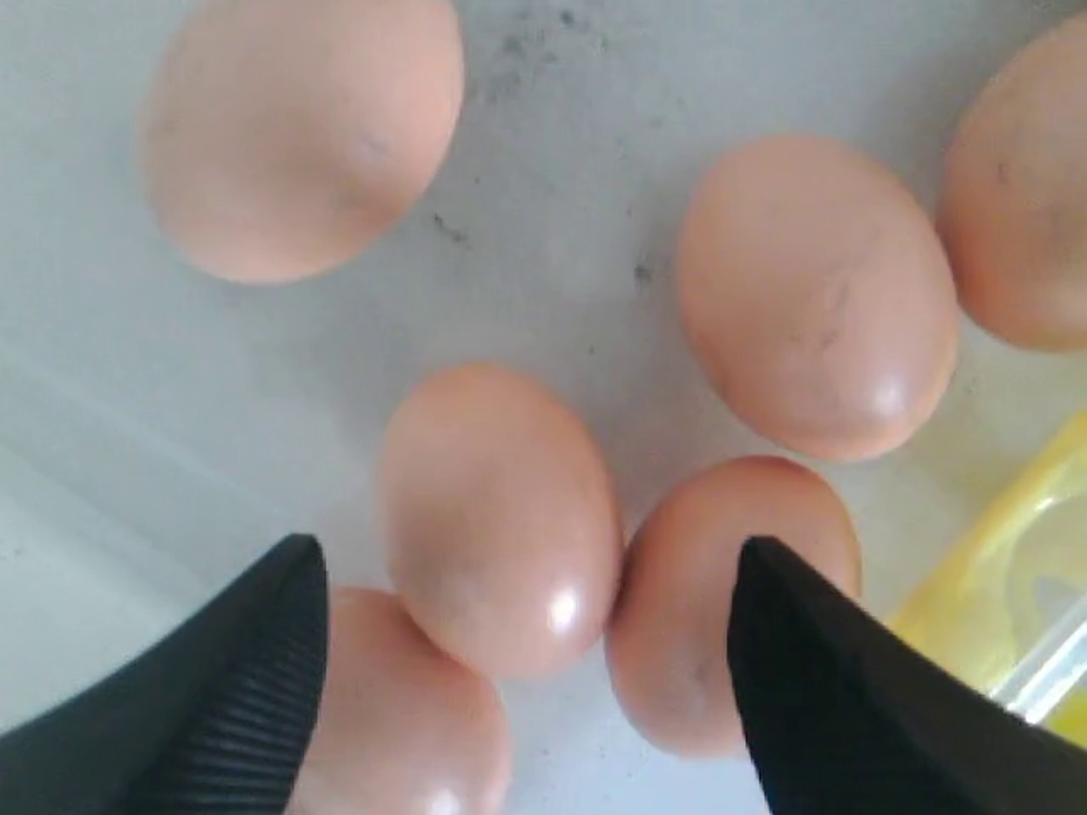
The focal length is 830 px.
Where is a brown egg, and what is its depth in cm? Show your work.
Position in the image: (670, 623)
Edge pixels: (629, 719), (813, 473)
Size in the image = sqrt((813 - 629)**2 + (719 - 473)**2) = 307 px
Physical size ~ 5.3 cm
Depth = focal length * physical size / size in the image = 830 * 5.3 / 307 = 14.3 cm
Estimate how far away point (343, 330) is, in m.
0.167
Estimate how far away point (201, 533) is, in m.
0.173
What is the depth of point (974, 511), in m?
0.176
